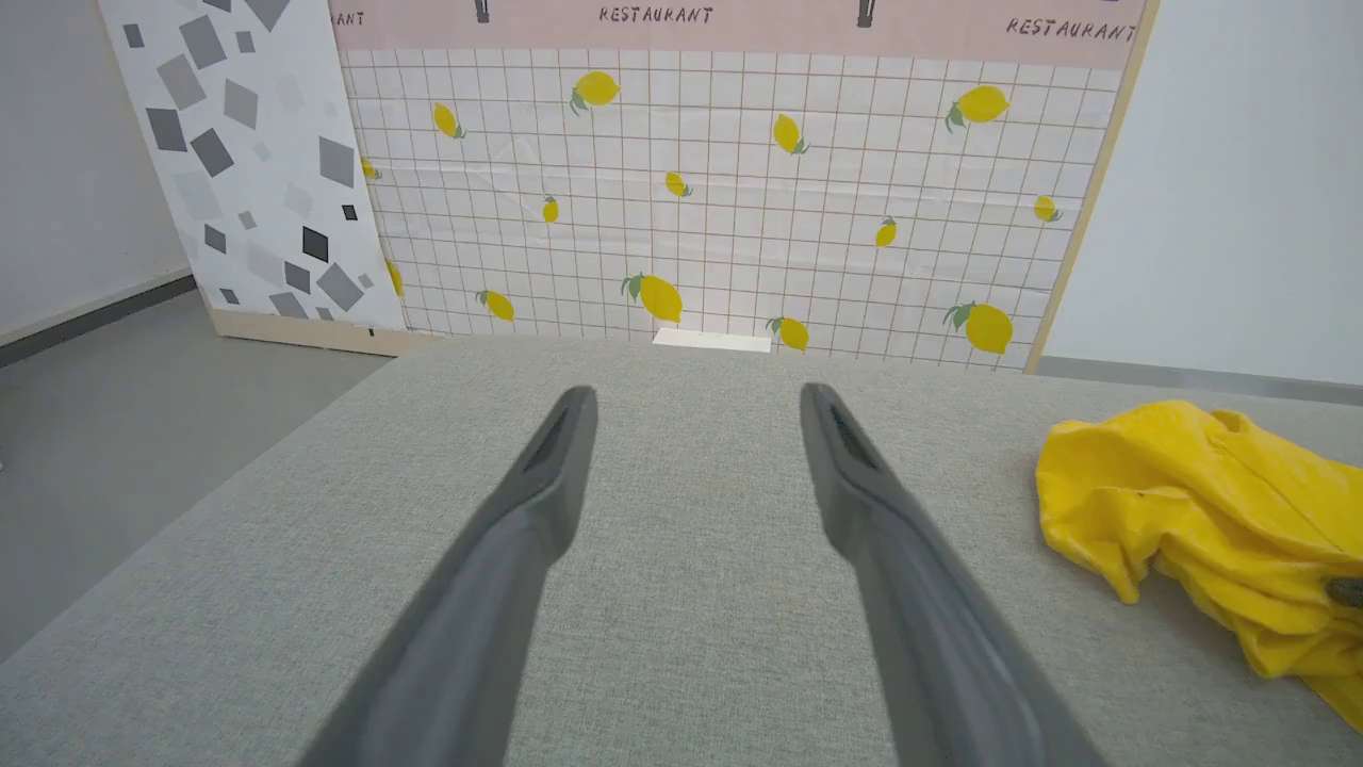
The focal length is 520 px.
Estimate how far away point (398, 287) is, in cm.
106.5
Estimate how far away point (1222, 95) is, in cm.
80.2
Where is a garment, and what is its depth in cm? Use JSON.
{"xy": [1176, 488], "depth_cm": 23.0}
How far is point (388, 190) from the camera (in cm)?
96.5
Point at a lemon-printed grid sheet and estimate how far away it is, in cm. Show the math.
Pixel: (839, 193)
Edge pixels: (371, 176), (1074, 220)
Apparent size = √((1074 − 371)² + (220 − 176)²) = 704 px
Actual size ≈ 120.3 cm
Distance = focal length × actual size / apparent size = 520 × 120.3 / 704 = 88.9 cm
